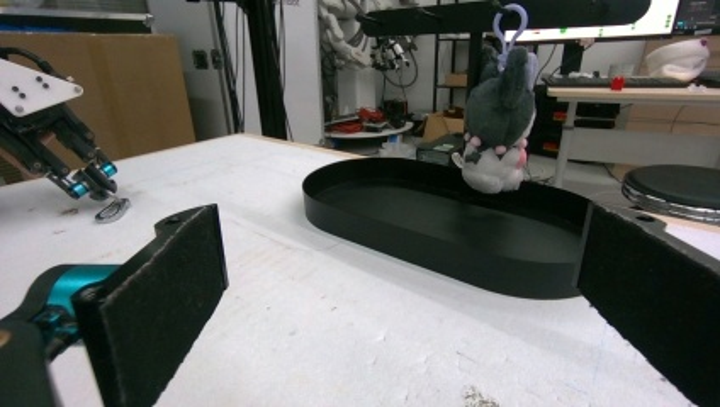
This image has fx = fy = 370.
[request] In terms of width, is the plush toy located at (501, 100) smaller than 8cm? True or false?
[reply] True.
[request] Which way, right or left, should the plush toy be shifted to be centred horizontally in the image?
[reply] Left.
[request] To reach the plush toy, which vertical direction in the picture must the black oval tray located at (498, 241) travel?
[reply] Up.
